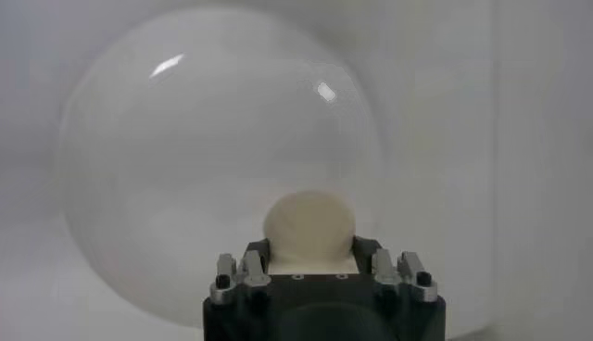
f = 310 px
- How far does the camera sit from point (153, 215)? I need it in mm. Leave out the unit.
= 298
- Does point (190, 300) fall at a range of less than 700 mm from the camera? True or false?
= true
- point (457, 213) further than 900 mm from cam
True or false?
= false
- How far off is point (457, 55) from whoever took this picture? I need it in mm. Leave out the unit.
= 384
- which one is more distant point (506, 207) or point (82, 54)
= point (506, 207)
